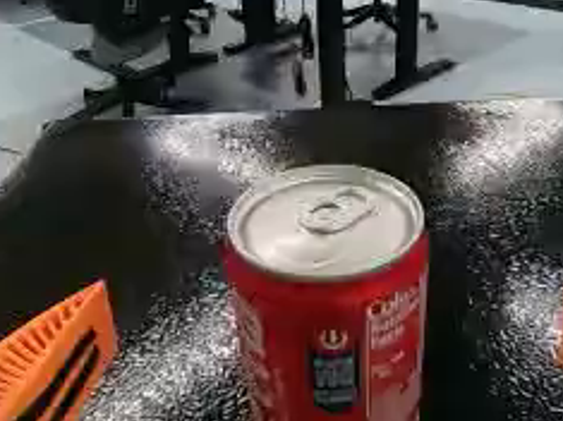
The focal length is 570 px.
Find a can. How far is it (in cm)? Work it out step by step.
Position in the image: (327, 252)
Endpoints: (238, 339), (422, 339)
Size in the image = 422 - 238 = 184 px
True size: about 5.1 cm
Depth = focal length * true size / size in the image = 570 * 5.1 / 184 = 15.8 cm
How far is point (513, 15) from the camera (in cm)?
381.3
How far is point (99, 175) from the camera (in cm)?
38.9
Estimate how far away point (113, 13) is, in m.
1.911
